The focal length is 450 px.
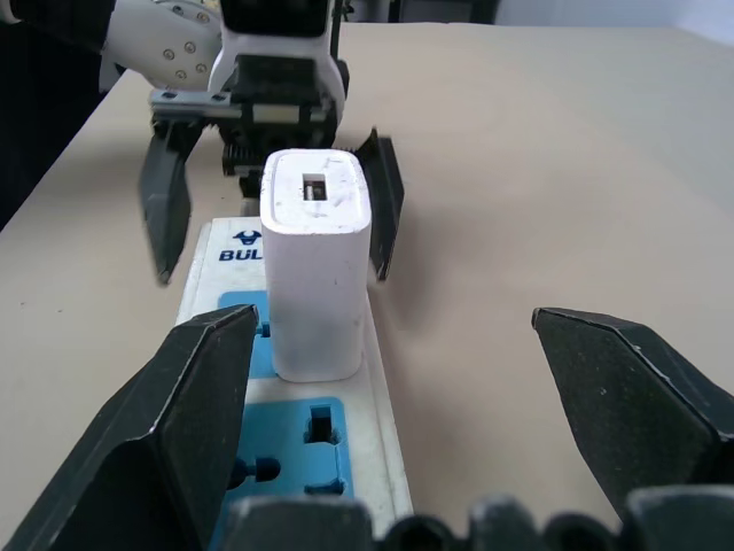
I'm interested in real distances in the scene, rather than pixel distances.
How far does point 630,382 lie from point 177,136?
0.18 metres

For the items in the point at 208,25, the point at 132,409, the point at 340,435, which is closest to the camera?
the point at 132,409

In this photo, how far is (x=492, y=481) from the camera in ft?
0.43

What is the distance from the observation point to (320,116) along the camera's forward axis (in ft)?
0.63

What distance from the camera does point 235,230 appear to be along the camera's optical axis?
0.584ft

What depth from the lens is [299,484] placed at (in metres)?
0.10

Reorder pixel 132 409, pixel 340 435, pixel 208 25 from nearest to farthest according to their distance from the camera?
pixel 132 409 < pixel 340 435 < pixel 208 25

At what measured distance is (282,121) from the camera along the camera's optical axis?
191 mm

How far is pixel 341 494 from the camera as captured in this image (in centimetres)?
10.2

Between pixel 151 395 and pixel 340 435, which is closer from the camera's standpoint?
pixel 151 395

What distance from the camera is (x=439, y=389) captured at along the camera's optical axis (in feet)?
0.52

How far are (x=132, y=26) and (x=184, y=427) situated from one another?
9.77 inches

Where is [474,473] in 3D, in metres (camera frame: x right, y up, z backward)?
(0.033, -0.058, -0.132)

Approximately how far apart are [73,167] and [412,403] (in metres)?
0.27

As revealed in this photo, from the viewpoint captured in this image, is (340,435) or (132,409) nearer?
(132,409)

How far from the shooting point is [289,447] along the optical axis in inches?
4.26

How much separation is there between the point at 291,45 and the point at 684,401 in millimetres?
192

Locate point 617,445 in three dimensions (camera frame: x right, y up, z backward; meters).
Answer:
(0.042, -0.028, -0.073)

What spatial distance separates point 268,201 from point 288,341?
0.04m

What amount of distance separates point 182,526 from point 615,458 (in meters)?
0.07

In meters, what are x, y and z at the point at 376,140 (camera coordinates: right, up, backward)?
(0.008, 0.066, -0.222)

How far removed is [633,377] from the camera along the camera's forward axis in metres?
0.07
